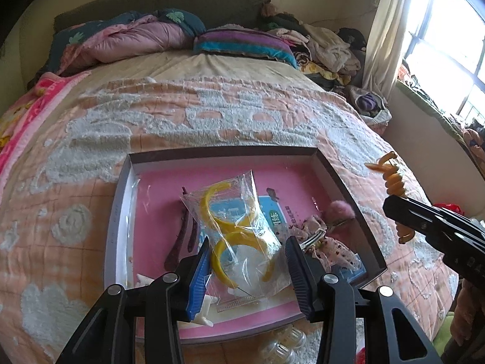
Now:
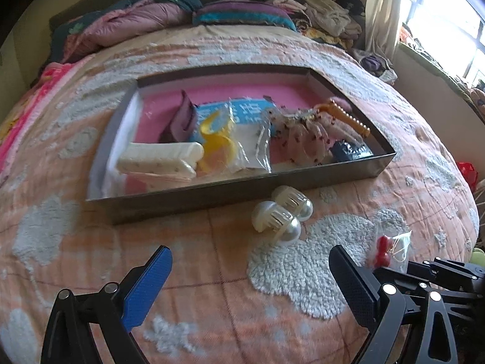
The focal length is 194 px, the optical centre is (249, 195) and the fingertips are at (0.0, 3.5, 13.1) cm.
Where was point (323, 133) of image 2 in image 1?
[325, 266]
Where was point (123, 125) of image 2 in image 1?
[121, 220]
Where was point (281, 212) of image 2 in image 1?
[281, 350]
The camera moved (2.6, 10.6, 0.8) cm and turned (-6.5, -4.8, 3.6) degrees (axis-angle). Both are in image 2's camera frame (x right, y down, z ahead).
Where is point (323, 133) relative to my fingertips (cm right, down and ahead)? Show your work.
In image 1: (325, 266)
Lens distortion: too large to triangulate
Depth by eye ≈ 16.9 cm
Right of the camera ≈ 7.1 cm
Down from the camera ≈ -5.9 cm
Offset = (right, down, depth) − fingertips = (7.1, -5.9, 16.9) − (0.0, 3.5, 13.1) = (7.1, -9.4, 3.8) cm
Between the fingers? no
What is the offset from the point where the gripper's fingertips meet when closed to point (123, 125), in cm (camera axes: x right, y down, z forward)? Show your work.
In image 1: (121, 220)
Lens distortion: too large to triangulate
Depth by eye ≈ 18.6 cm
Right of the camera ≈ -15.0 cm
Down from the camera ≈ -8.5 cm
Offset = (right, down, depth) − fingertips = (-15.0, -8.5, 18.6) − (0.0, 3.5, 13.1) = (-15.0, -12.0, 5.5) cm
Between the fingers? no
